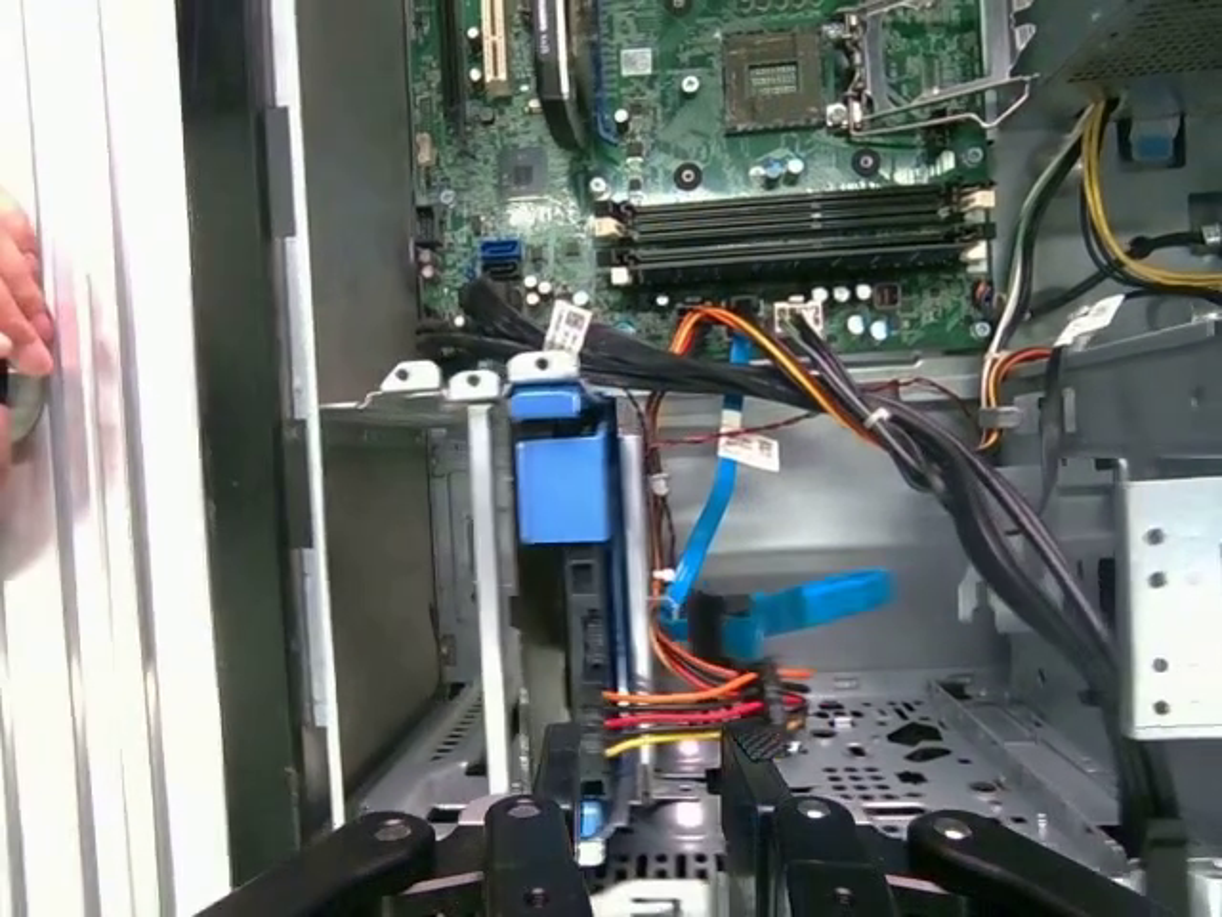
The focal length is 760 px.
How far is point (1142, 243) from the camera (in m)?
0.317
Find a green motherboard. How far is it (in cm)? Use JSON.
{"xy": [715, 167], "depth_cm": 32.4}
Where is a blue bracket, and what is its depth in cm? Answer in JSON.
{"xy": [829, 600], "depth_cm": 21.7}
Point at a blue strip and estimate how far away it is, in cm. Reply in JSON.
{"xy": [707, 526], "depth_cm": 27.7}
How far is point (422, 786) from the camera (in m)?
0.222
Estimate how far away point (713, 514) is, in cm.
27.6
